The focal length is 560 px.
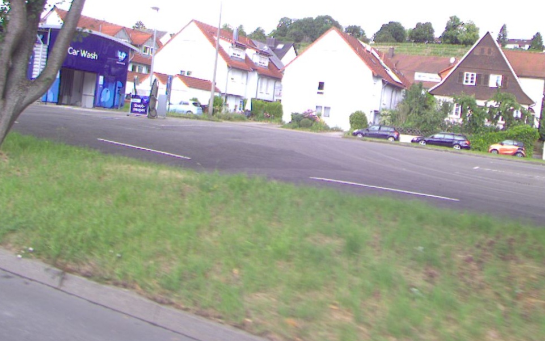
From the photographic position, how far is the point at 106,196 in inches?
267

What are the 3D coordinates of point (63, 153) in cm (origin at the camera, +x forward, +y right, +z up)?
(974, -348, 30)

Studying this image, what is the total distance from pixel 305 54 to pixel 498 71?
1906cm

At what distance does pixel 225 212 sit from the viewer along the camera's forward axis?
6.16 meters

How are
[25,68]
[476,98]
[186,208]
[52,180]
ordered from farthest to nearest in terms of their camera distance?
[476,98] > [25,68] > [52,180] > [186,208]

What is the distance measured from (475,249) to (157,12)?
77.0 feet

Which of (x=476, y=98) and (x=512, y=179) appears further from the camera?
(x=476, y=98)

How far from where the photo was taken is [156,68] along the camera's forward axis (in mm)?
65207

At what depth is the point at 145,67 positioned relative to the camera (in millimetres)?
74644

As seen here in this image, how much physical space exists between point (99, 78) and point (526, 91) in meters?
39.1

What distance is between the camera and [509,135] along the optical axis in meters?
44.8

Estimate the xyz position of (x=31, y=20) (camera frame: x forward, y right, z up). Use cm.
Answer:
(877, -367, 221)

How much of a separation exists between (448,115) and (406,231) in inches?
1796

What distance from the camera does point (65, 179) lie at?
730 centimetres

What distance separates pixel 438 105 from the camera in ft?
161

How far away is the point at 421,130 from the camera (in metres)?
47.7

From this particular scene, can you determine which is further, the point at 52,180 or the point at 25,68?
the point at 25,68

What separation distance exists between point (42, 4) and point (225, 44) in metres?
54.7

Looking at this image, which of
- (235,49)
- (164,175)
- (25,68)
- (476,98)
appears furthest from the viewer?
(235,49)

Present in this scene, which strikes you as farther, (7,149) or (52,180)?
(7,149)

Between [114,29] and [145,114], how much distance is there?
4921 cm

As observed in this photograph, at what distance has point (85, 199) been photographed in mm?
6477

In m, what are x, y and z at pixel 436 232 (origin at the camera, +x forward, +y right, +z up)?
(5.98, 1.78, -0.64)
